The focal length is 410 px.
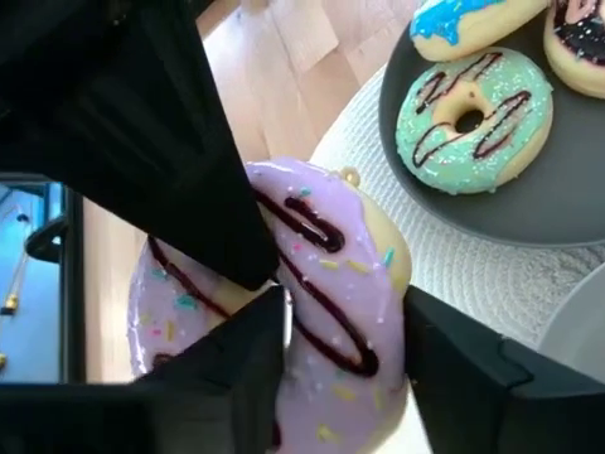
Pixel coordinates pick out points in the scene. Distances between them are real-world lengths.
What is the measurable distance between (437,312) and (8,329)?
3382 millimetres

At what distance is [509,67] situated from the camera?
0.209 meters

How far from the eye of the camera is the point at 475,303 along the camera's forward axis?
223 millimetres

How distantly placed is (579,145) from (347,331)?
18.4 centimetres

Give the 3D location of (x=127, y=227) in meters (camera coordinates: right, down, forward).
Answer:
(-0.195, 0.001, 0.457)

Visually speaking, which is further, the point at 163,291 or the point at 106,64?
the point at 163,291

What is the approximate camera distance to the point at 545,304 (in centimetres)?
20.2

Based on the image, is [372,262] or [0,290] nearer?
[372,262]

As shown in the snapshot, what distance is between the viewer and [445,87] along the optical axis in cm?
22.8

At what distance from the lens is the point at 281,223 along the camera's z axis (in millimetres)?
103

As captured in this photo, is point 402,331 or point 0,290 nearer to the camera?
point 402,331

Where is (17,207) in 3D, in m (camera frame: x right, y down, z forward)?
(-2.272, -0.155, 3.250)

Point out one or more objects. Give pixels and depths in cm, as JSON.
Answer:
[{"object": "purple donut", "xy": [318, 303], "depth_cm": 9.7}]

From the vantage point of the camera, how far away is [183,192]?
90 mm

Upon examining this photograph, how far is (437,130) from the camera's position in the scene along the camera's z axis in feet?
0.742

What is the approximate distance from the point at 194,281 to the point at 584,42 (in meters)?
0.211

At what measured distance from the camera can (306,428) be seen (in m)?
0.094

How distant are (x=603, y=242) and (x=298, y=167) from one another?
0.155m
